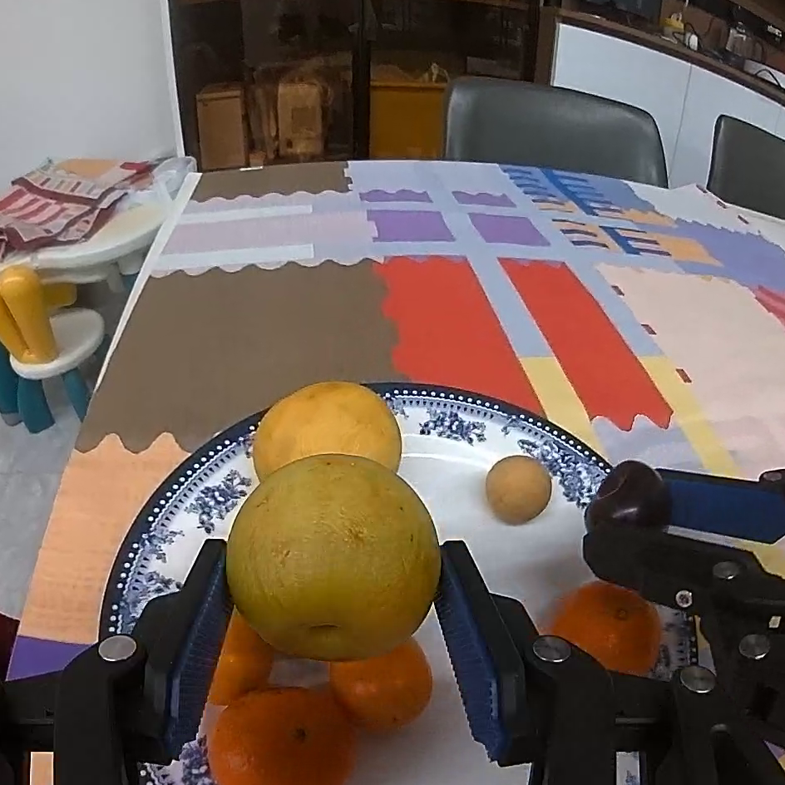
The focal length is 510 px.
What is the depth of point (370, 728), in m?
0.128
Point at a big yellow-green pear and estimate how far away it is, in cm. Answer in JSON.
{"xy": [333, 557], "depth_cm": 8.9}
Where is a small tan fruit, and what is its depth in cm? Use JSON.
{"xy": [518, 489], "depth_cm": 18.0}
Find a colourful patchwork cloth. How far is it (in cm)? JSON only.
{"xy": [506, 323], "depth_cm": 29.6}
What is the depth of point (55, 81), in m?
1.064
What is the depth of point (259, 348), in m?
0.278
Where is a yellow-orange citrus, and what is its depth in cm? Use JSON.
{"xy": [327, 427], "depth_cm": 16.8}
